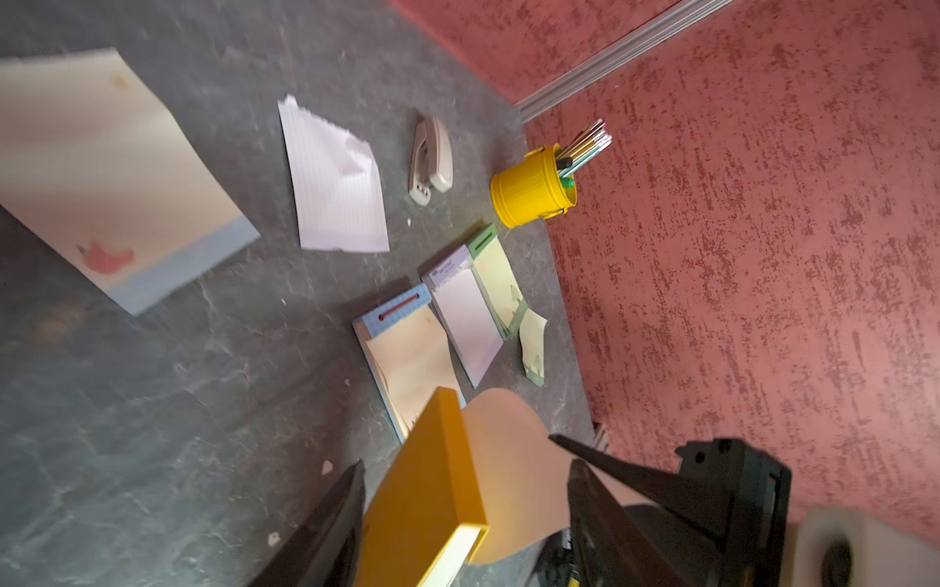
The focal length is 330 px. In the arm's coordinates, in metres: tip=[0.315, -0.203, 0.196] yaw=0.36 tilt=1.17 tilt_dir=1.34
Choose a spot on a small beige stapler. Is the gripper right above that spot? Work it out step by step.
Small beige stapler: pixel (432, 139)
Spot straight below the gripper: (219, 458)
Gap right in the picture ≈ 0.127 m
Gap up in the picture ≈ 0.320 m
Picture right, in the arm's axes = (cos(yaw), sin(yaw)) = (cos(0.36), sin(0.36)) = (0.936, 0.352)
Picture up, in the arm's axes = (-sin(yaw), cos(yaw)) = (-0.352, 0.936)
Move = gap right * picture right + gap up * picture up = 0.127 * (0.936, 0.352) + 0.320 * (-0.352, 0.936) = (0.006, 0.344) m
Target = tip + move = (0.315, -0.203) + (0.006, 0.344) = (0.321, 0.141) m
Length of the move = sqrt(0.006^2 + 0.344^2) = 0.344 m
Lined up (within 0.02 m)? 0.344 >= 0.02, so no
